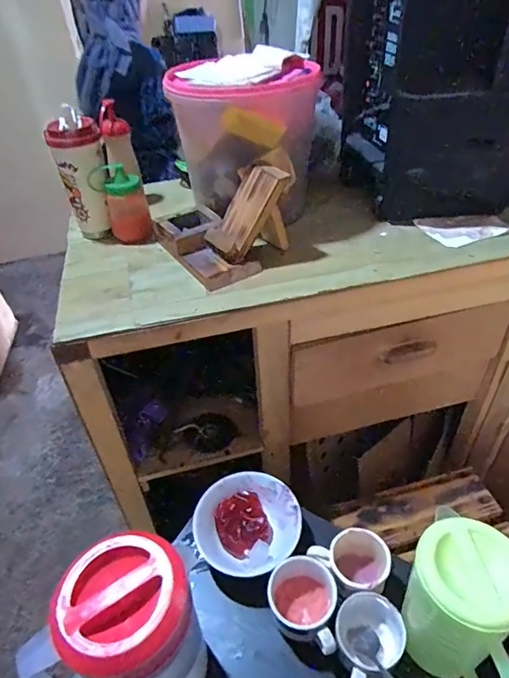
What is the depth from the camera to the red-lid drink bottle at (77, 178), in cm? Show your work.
Opposite edges: (61, 108), (109, 231)
Real span across the view ≈ 23.2 cm
Apparent span = √((109 − 61)² + (231 − 108)²) = 132 px
Focal length ≈ 460 px
Depth = focal length × real span ÷ apparent span = 460 × 23.2 ÷ 132 = 80.8 cm
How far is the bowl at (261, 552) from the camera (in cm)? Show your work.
Opposite edges: (192, 524), (302, 525)
Real span across the view ≈ 16.5 cm
Apparent span = √((302 − 192)² + (525 − 524)²) = 110 px
Depth = focal length × real span ÷ apparent span = 460 × 16.5 ÷ 110 = 69.0 cm
